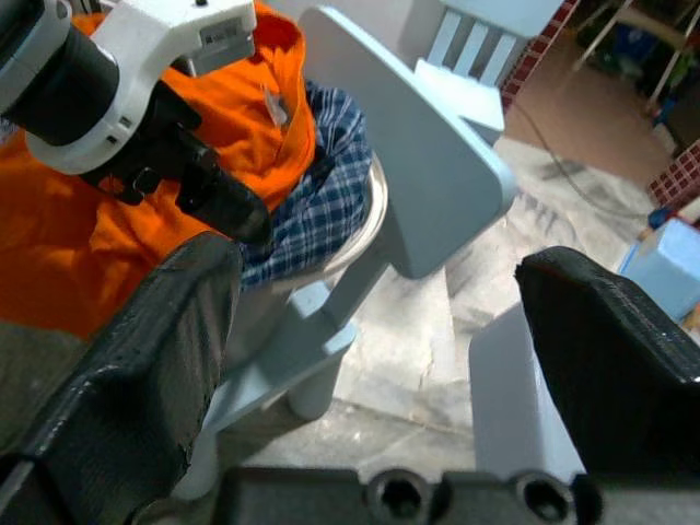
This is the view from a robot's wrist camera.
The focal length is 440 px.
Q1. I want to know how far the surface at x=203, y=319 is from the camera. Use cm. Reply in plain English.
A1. The surface at x=203, y=319 has a depth from the camera of 7.8 cm.

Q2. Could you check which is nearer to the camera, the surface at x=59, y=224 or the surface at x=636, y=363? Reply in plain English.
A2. Between the surface at x=636, y=363 and the surface at x=59, y=224, the nearer to the camera turns out to be the surface at x=636, y=363.

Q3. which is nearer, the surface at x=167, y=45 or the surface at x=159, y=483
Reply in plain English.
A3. Between the surface at x=167, y=45 and the surface at x=159, y=483, the lens is nearest to the surface at x=159, y=483.

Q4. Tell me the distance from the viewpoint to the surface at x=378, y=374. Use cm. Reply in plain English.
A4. The camera sees the surface at x=378, y=374 at a depth of 97.2 cm.

